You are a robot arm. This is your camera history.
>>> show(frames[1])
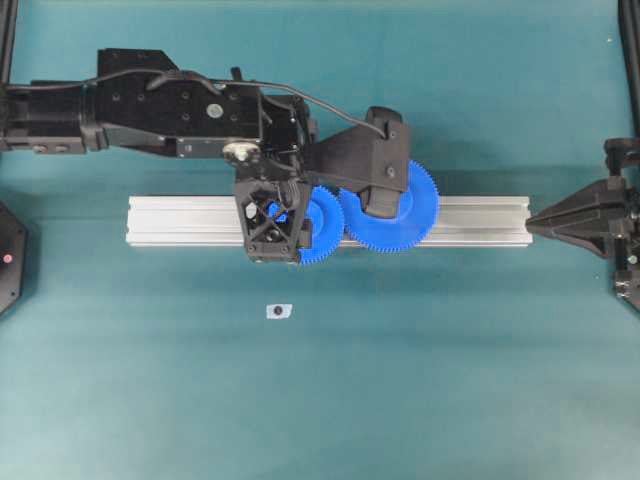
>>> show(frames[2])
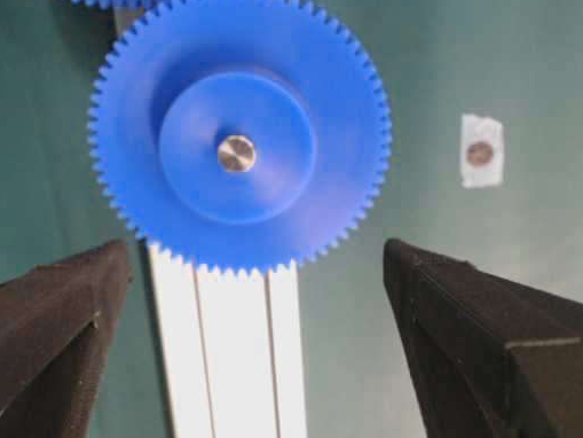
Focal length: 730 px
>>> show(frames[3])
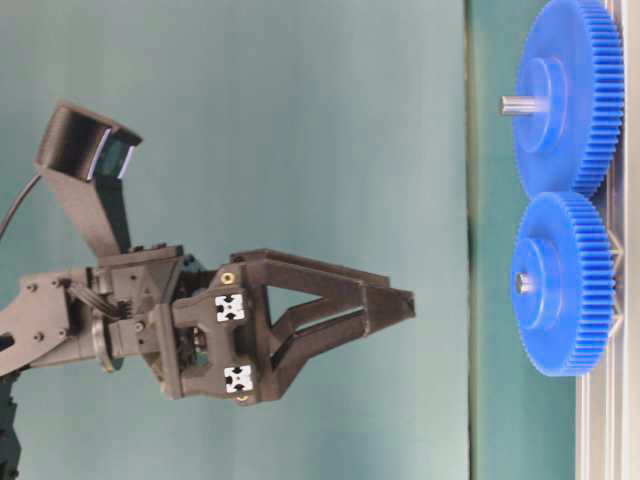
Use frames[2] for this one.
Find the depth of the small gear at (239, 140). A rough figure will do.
23 cm

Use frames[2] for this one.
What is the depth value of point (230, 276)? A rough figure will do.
31 cm

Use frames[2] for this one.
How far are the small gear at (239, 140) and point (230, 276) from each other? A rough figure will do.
9 cm

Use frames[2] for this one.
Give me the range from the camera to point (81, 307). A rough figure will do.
13 cm

